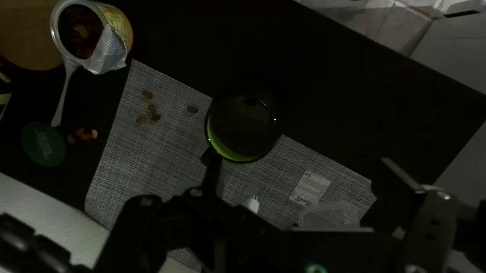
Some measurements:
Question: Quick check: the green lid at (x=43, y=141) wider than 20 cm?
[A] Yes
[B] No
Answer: [B] No

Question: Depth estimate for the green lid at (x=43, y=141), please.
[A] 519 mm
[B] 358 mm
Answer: [A] 519 mm

